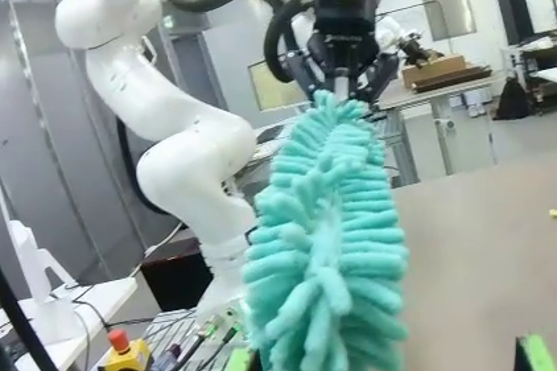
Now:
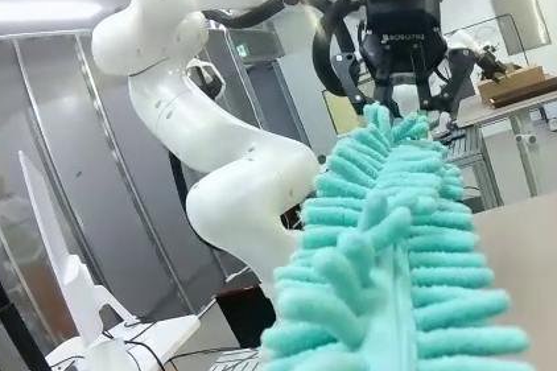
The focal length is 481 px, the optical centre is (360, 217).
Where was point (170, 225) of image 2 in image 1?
[94, 195]
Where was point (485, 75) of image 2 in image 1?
[408, 61]
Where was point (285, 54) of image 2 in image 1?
[211, 27]
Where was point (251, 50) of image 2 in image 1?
[177, 22]
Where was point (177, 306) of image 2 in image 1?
[99, 277]
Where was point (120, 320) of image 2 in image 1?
[61, 282]
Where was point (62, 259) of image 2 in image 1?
[11, 222]
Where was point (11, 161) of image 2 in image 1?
out of view
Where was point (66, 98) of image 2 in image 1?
out of view
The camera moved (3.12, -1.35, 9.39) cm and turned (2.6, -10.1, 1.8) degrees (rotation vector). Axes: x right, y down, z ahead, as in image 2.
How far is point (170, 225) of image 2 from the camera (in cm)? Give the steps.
Same point in image 1: (94, 195)
Lens distortion: too large to triangulate
Depth by eye ≈ 391.7 cm
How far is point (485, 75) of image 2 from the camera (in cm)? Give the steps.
Same point in image 1: (408, 61)
Lens distortion: too large to triangulate
Depth by eye ≈ 233.2 cm
